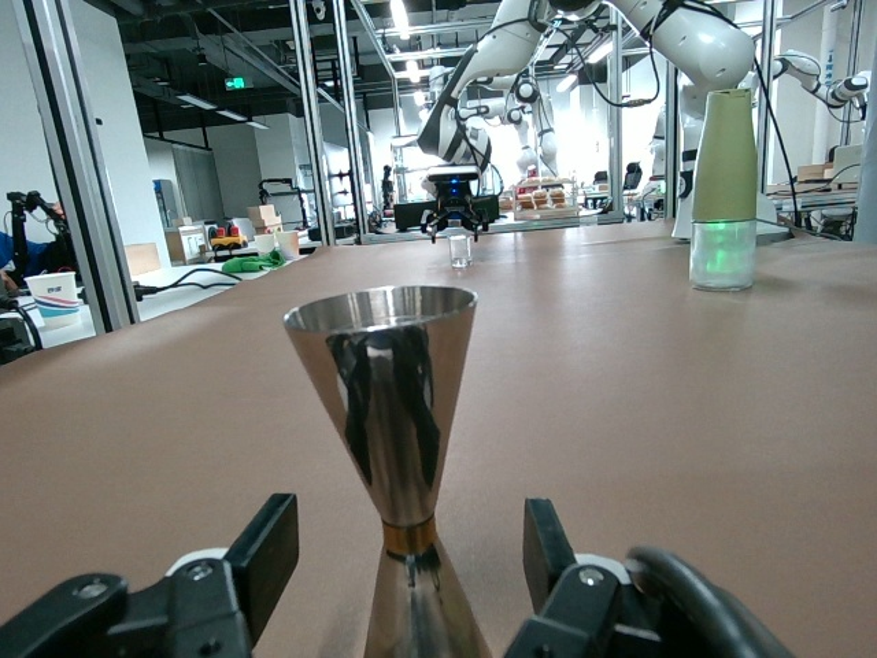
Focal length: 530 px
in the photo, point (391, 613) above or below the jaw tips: Below
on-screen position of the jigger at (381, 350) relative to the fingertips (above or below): Above
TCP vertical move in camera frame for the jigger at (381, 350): Up
